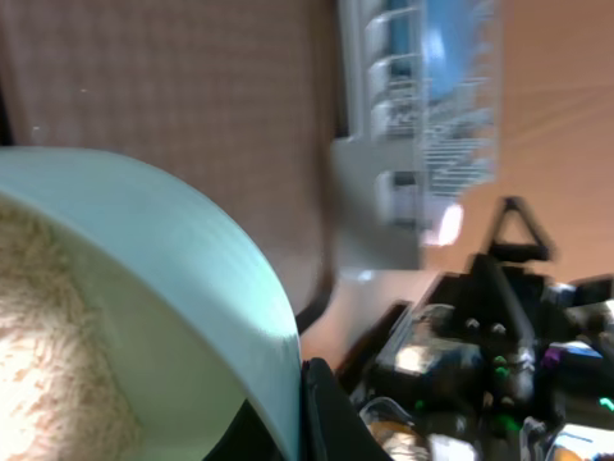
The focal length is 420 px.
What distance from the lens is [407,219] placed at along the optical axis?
1.454 ft

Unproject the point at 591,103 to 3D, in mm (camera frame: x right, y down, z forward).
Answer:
(540, -242, 802)

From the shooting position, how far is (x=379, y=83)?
1.364ft

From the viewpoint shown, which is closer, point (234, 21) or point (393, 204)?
point (234, 21)

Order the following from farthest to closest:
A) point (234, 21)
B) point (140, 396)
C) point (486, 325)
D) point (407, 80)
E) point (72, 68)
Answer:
point (407, 80) → point (486, 325) → point (234, 21) → point (72, 68) → point (140, 396)

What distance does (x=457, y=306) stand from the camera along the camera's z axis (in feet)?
1.226

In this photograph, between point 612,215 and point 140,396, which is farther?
point 612,215

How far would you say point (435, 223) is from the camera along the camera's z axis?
1.682ft

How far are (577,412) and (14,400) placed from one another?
0.471 metres

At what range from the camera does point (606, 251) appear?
0.854 metres

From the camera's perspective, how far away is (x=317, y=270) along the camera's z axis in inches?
18.03

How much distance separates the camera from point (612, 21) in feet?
2.476

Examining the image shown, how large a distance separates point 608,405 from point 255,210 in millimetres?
372

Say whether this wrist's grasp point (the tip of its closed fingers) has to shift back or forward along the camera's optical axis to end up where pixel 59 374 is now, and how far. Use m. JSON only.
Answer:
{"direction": "forward", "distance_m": 0.020}

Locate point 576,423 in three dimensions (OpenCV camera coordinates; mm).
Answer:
(264, 189, 413)

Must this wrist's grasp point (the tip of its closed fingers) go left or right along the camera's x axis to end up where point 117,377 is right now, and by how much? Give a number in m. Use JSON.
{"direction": "left", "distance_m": 0.053}

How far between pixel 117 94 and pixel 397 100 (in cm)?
27.3

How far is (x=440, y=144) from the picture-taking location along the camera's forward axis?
844mm

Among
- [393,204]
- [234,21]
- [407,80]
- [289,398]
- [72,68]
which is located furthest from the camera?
[393,204]

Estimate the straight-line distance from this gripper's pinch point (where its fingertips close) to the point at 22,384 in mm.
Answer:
77

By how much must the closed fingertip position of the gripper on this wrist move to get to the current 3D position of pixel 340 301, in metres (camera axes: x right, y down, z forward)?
(0.046, 0.054, 0.421)

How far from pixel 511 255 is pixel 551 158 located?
54.9 cm

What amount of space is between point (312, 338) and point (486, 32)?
0.668 metres

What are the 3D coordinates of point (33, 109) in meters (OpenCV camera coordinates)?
(-0.133, -0.059, 0.196)

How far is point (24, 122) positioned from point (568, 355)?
475 millimetres

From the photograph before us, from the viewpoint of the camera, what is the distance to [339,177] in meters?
0.463

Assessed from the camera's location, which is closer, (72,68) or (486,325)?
(72,68)
